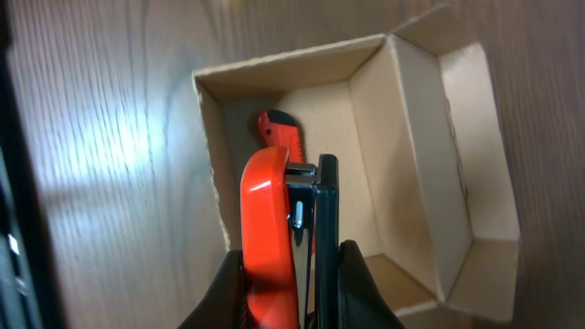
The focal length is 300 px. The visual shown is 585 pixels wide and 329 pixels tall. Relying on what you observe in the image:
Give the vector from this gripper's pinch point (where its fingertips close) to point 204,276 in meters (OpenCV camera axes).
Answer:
(-0.084, 0.077, 0.198)

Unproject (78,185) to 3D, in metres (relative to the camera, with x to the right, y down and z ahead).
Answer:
(-0.204, 0.021, 0.283)

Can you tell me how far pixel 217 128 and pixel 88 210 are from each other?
155 mm

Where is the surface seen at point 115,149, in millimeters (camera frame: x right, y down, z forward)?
(-168, -13, 284)

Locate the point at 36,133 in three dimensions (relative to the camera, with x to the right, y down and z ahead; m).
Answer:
(-0.241, -0.028, 0.279)

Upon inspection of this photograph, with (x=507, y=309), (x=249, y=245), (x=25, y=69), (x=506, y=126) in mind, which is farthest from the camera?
(x=506, y=126)

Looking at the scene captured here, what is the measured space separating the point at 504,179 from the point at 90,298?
43.4cm

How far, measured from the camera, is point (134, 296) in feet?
0.947

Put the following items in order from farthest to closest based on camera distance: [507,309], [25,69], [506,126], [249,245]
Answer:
1. [506,126]
2. [25,69]
3. [507,309]
4. [249,245]

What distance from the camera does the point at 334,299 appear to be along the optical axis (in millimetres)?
66

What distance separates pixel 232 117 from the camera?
28.9 centimetres

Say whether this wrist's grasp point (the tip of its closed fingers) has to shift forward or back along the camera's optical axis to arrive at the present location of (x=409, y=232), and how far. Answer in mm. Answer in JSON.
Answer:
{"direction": "forward", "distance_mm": 152}

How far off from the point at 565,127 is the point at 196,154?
386 mm

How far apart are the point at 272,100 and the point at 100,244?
21.8cm

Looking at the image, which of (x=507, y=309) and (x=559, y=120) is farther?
(x=559, y=120)

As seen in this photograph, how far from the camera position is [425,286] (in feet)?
0.784

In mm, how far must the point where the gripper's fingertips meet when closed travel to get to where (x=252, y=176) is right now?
37

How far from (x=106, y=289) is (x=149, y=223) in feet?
0.252

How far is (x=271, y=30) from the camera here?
291 millimetres

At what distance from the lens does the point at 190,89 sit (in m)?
0.287

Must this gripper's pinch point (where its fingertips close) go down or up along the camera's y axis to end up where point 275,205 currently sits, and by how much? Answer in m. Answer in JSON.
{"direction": "up", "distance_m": 0.024}

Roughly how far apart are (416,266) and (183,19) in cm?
31.0

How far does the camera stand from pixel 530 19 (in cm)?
30.7

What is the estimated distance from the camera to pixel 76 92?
0.920ft

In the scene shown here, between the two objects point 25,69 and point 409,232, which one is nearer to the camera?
point 409,232

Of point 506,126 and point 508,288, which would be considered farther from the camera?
point 506,126

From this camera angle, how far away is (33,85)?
0.911ft
